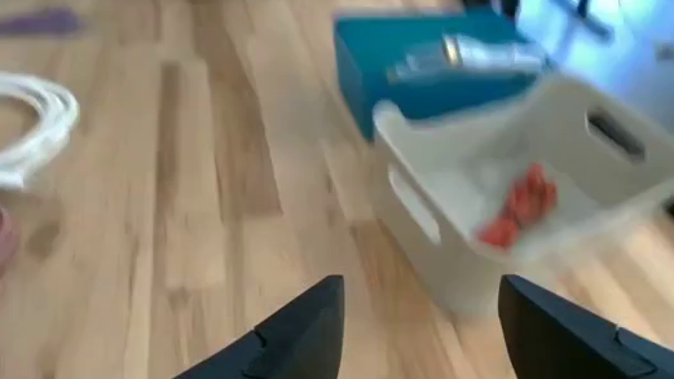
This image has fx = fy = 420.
Lining up the fingers on the teal bin seen at <375, 39> means moving them 2.4 centimeters left and 7.7 centimeters up.
The white bin seen at <453, 158> is located 25.1 centimeters from the end effector's fingertips.
